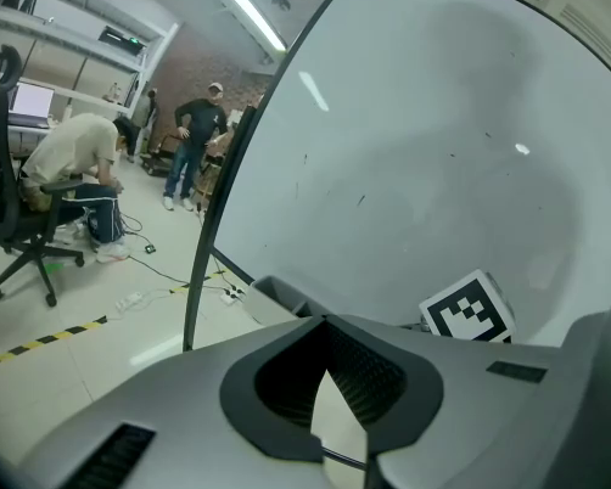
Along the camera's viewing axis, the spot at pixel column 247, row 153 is 13.5 in out.
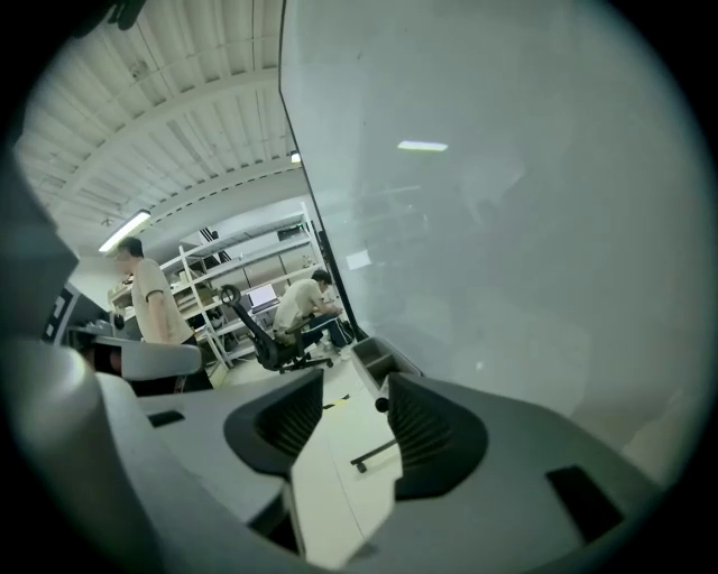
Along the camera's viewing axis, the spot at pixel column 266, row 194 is 108.5 in out.
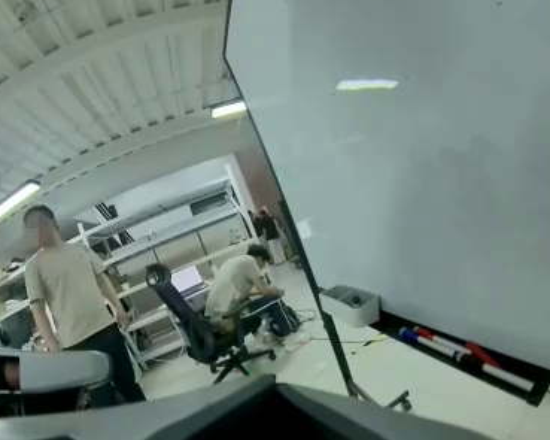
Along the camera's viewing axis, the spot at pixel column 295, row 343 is 72.2 in out.
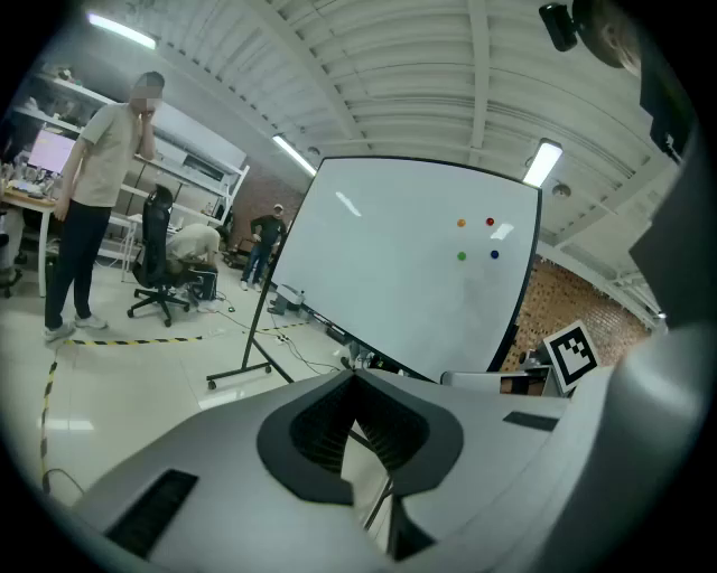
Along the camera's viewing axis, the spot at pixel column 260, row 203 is 173.4 in out.
